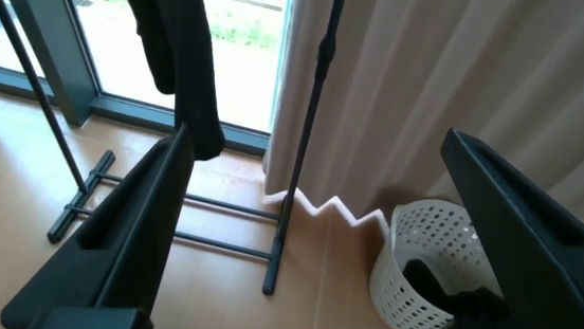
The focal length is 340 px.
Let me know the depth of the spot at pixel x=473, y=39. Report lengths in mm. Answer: approximately 740 millimeters
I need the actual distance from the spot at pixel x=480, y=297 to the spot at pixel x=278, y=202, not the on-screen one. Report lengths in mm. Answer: approximately 748 millimeters
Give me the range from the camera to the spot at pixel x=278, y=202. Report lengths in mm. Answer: approximately 1366 millimeters
